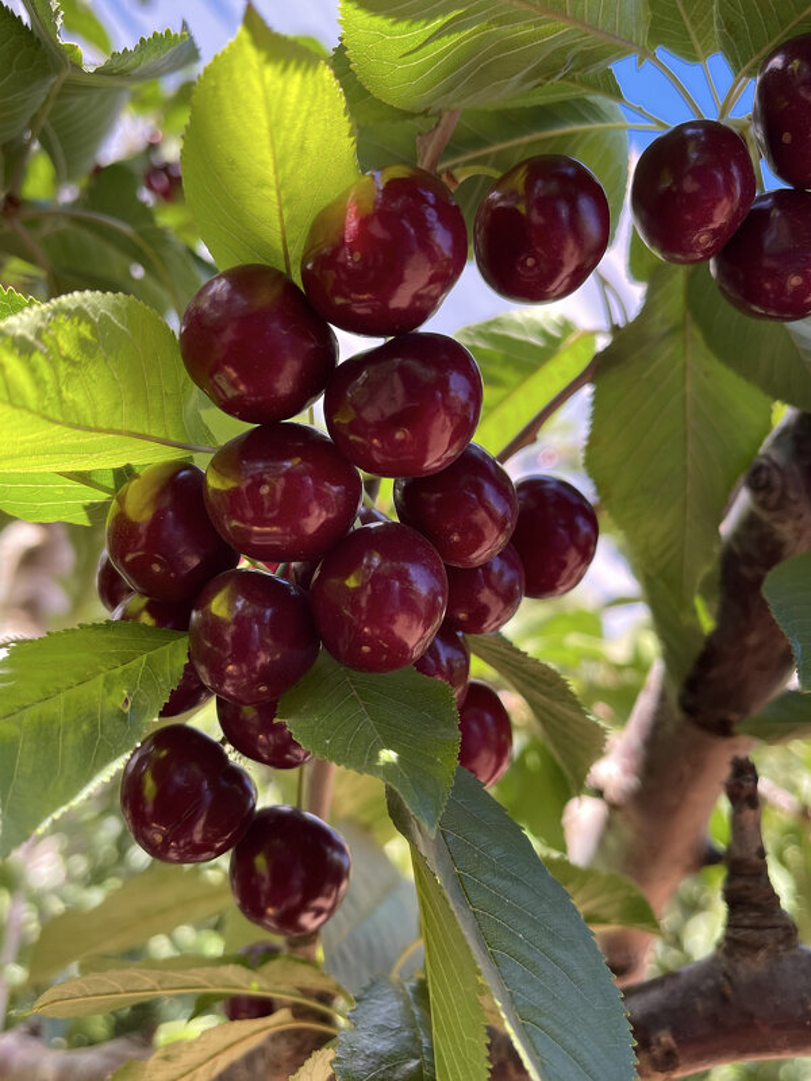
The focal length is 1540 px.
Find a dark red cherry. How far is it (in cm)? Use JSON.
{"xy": [384, 252], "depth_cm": 22.5}
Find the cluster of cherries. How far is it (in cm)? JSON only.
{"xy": [314, 524], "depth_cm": 23.5}
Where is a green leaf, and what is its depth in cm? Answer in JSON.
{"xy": [672, 453], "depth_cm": 33.4}
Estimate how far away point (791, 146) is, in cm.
25.6
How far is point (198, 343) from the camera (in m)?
0.233
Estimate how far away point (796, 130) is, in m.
0.254
